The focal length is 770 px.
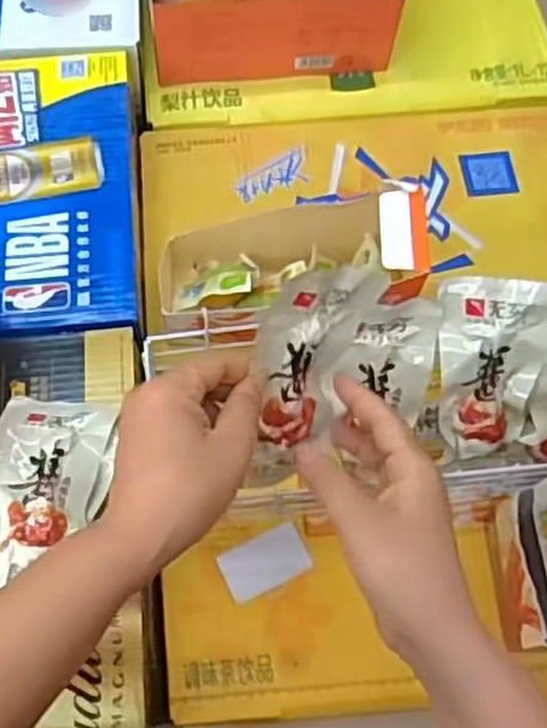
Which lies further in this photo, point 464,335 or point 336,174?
point 336,174

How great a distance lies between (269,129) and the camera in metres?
0.705

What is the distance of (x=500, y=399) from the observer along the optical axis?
53.7cm

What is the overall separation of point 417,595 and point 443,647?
0.079 feet

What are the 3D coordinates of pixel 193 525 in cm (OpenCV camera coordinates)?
(-3.8, 7.6, 36.4)

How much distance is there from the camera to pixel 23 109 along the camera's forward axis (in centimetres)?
63.6

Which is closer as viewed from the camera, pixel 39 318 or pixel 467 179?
pixel 39 318

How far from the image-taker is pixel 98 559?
346mm

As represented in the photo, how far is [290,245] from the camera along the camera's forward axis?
0.628 metres

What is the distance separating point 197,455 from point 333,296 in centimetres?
12.1

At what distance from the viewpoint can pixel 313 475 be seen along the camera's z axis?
404mm

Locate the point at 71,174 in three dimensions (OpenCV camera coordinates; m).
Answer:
(-0.165, -0.155, 0.610)

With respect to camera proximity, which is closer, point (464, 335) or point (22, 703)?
point (22, 703)

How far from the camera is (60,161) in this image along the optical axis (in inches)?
24.15

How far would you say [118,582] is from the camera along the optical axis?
0.346m

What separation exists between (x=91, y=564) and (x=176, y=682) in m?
0.209

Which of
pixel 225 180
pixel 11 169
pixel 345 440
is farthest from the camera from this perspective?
pixel 225 180

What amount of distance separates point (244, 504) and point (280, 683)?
0.117 m

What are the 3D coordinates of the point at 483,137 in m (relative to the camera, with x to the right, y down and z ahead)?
(0.190, -0.208, 0.714)

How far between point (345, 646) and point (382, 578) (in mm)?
180

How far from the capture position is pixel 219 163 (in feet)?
2.264

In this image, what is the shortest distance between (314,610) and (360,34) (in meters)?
0.491

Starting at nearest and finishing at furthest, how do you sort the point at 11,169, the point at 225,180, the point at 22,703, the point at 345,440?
1. the point at 22,703
2. the point at 345,440
3. the point at 11,169
4. the point at 225,180
